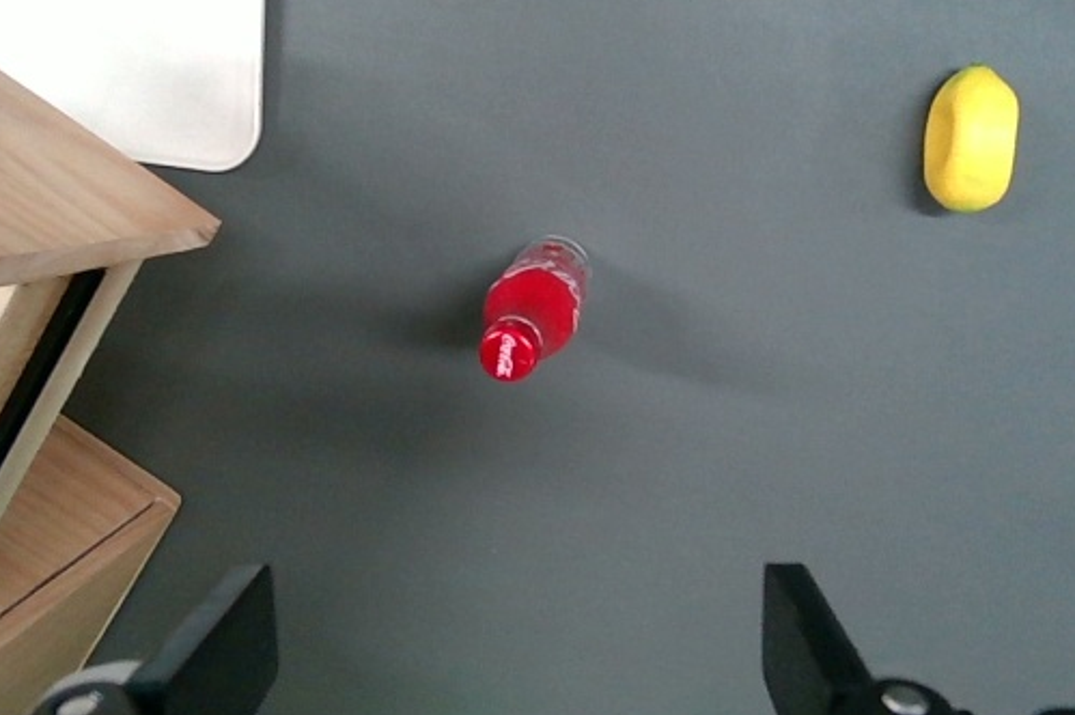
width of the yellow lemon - 5 cm
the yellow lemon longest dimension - 9 cm
